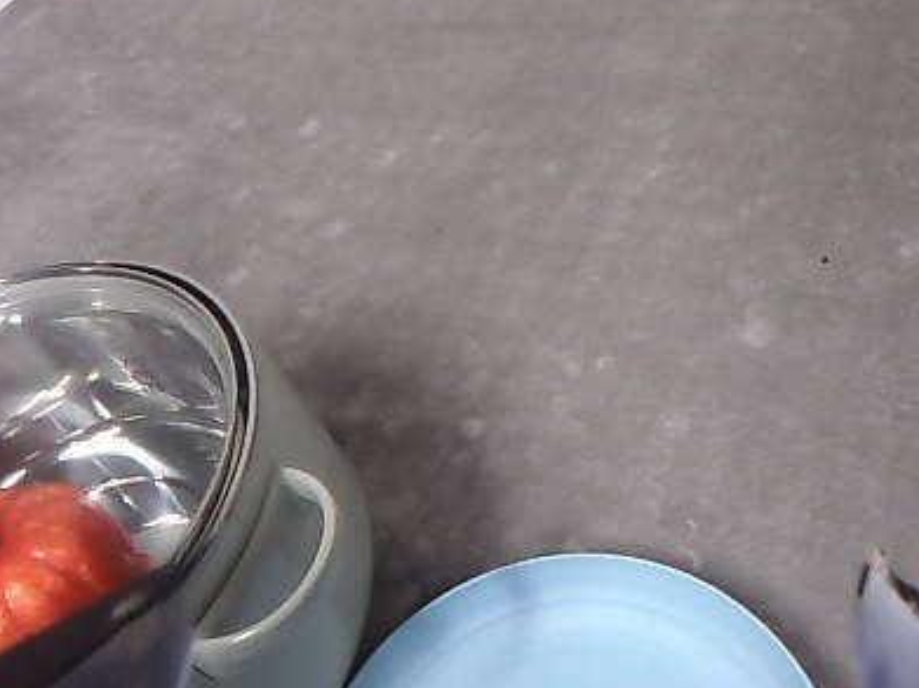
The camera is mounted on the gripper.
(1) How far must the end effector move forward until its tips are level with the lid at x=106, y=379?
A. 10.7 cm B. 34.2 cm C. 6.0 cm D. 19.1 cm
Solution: B
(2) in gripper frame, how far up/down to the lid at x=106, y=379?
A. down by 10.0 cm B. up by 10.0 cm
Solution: A
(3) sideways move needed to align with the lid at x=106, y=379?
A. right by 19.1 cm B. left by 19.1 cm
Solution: B
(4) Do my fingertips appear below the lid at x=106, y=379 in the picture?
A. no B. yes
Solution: B
